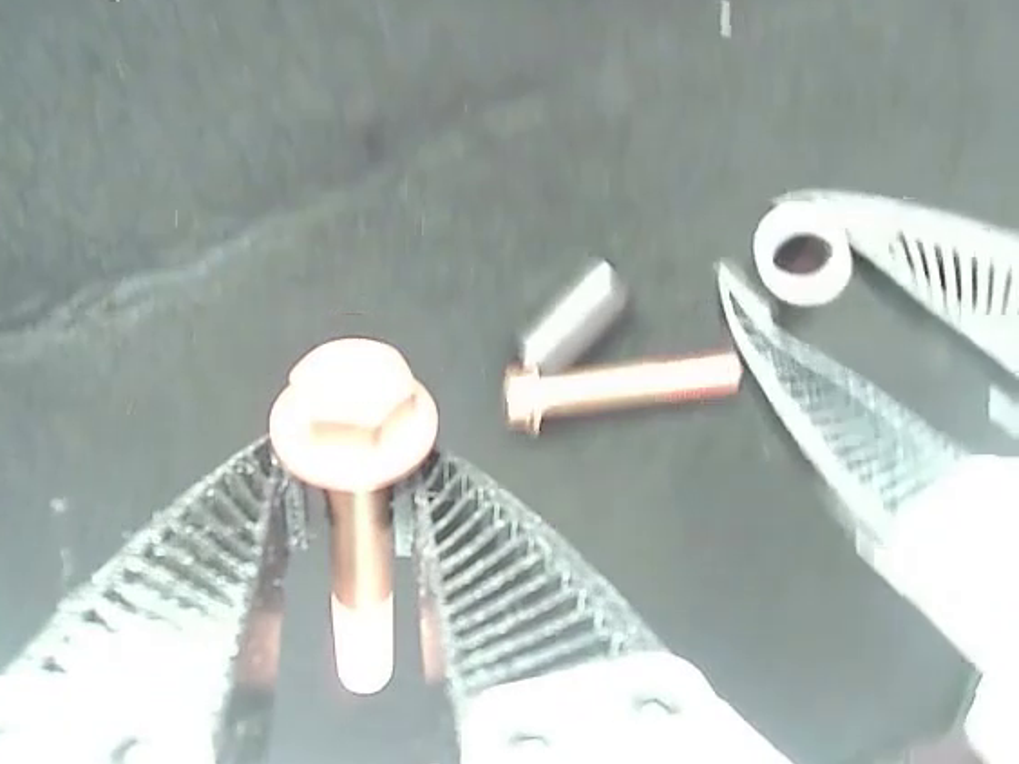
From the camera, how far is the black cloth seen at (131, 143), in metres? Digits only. 0.271
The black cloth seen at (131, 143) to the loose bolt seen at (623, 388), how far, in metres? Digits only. 0.180
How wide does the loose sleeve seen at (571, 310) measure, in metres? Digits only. 0.019
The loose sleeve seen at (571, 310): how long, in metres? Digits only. 0.041
